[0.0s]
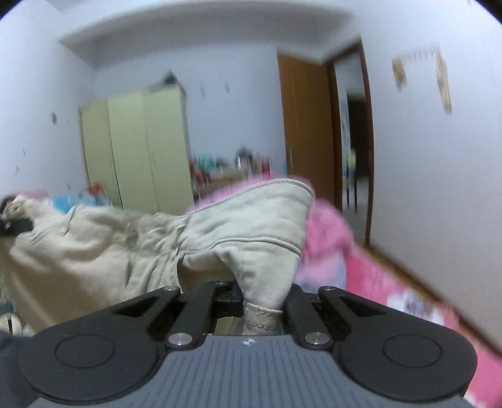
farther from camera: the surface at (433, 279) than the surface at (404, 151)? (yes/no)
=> No.
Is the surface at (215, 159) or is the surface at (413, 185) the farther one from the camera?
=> The surface at (215, 159), I'd say.
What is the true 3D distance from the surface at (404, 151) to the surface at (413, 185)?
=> Around 0.29 m.
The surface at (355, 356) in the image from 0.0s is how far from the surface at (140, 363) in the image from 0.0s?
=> Roughly 0.05 m.
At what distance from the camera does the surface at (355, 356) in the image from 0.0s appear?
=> That's 0.05 m.
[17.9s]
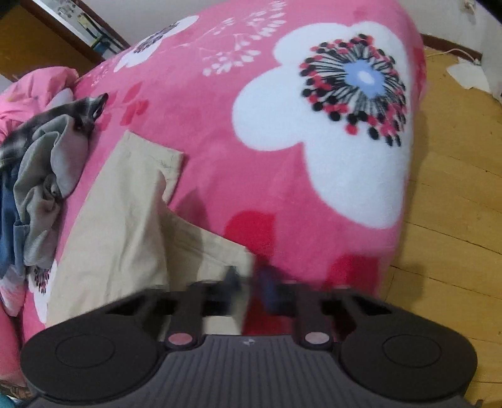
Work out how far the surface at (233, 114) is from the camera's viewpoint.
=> Approximately 0.18 m.
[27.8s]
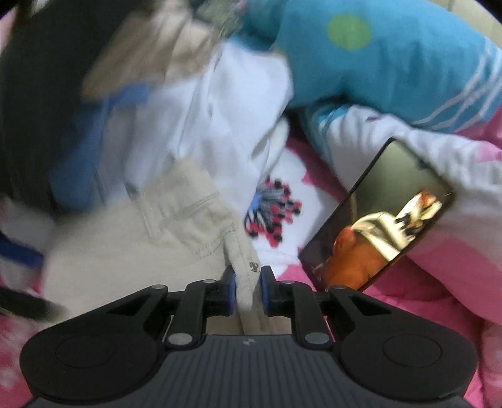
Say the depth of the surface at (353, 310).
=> Approximately 0.07 m.
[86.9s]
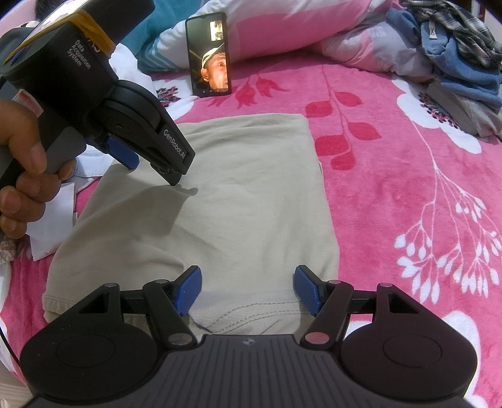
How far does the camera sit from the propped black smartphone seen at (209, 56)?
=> It's 0.33 m away.
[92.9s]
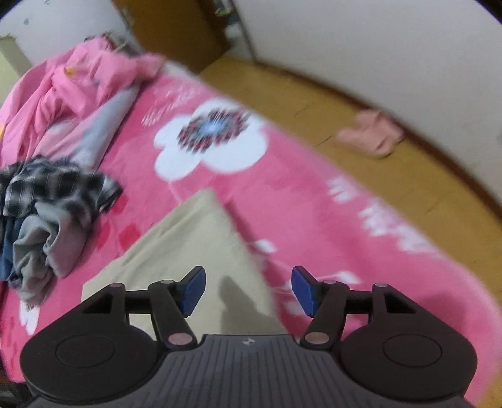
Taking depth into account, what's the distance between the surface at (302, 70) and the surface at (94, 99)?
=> approx 1.11 m
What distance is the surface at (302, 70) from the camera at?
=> Close to 1.15 m.
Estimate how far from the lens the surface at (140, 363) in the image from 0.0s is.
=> Close to 0.04 m.
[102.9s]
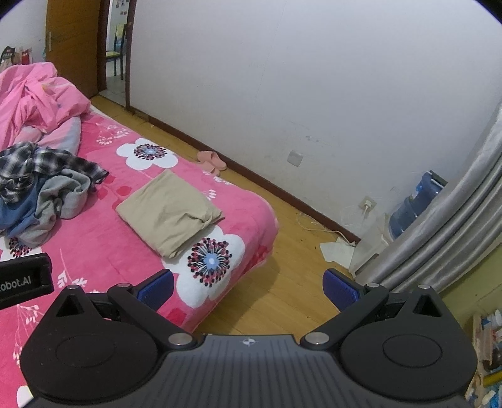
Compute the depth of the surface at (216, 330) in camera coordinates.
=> The depth is 0.90 m.
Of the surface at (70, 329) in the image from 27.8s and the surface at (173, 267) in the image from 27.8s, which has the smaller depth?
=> The surface at (70, 329) in the image from 27.8s, it seems.
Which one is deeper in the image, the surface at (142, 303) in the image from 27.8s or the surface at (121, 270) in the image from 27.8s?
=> The surface at (121, 270) in the image from 27.8s is farther.
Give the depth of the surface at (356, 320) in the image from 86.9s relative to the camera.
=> Its depth is about 0.13 m.
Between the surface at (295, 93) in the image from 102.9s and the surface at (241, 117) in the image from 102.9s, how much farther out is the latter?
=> By about 0.27 m.
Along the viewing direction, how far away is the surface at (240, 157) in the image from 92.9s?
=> The depth is 0.28 m.
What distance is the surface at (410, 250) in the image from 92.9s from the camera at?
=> About 0.15 m from the camera.
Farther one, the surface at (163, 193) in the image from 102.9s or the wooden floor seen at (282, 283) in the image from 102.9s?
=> The wooden floor seen at (282, 283) in the image from 102.9s, it's more distant.
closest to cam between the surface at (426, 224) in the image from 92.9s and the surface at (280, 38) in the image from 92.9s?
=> The surface at (426, 224) in the image from 92.9s is in front.
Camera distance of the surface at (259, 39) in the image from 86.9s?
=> About 0.35 m from the camera.
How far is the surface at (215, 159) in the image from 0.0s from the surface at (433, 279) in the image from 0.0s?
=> approx 2.45 m
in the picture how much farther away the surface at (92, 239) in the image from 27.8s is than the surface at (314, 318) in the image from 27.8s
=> Roughly 0.09 m.
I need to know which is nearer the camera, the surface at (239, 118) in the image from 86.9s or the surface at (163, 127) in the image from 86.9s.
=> The surface at (163, 127) in the image from 86.9s is closer.
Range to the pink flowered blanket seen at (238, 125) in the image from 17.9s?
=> I'd estimate 0.17 m.
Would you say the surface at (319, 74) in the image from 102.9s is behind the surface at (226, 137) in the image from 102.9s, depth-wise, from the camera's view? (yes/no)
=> No.
